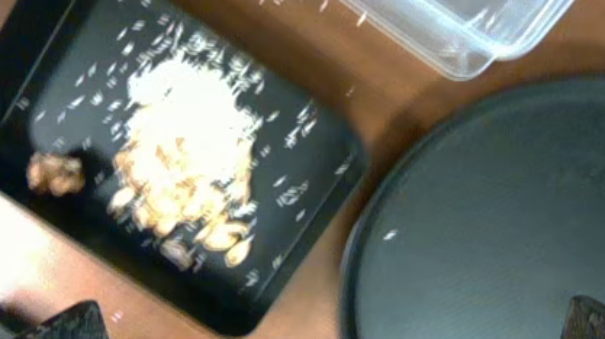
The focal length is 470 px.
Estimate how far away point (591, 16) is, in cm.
36.0
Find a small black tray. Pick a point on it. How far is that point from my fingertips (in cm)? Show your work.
Where the fingertips would meet: at (335, 324), depth ≈ 9.5 cm
Small black tray: at (92, 25), depth ≈ 36.6 cm
Forward = object depth - fingertip depth = 36.6 - 9.5 = 27.1 cm
Right of the fingertips ≈ -19.3 cm
Down from the fingertips ≈ -13.8 cm
Total distance = √(forward² + right² + down²) = √(27.1² + (-19.3)² + (-13.8)²) = 36.0 cm
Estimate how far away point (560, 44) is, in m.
0.362
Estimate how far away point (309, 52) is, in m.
0.367
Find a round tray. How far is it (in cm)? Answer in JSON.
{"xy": [591, 190], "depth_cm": 37.1}
